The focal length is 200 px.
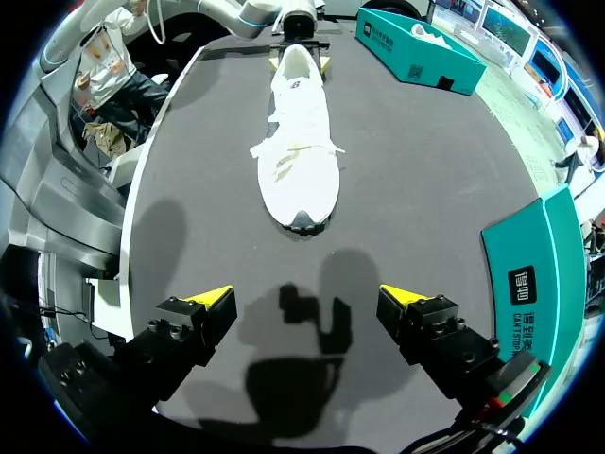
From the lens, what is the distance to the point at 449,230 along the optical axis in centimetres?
24.9

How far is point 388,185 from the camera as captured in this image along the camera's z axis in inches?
10.92

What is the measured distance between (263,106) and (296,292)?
0.34 metres

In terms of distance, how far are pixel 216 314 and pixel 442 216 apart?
1.023 feet

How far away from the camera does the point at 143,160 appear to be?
0.33m

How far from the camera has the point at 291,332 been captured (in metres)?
0.21

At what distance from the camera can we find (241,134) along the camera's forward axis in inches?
12.70

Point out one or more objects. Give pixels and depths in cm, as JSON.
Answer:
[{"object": "shoe", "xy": [299, 148], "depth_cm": 21.5}]

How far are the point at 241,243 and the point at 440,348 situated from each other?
0.25 metres

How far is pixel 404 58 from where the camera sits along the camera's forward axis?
327 millimetres

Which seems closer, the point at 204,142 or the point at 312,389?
the point at 312,389

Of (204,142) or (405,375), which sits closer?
(405,375)

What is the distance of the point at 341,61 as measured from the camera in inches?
16.52

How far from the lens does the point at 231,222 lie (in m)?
0.27

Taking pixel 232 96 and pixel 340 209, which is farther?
pixel 232 96

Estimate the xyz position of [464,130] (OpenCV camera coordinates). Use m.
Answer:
(0.367, -0.202, 0.325)

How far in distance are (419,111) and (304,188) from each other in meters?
0.34

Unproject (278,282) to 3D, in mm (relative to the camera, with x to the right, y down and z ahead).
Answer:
(-35, 79, 236)
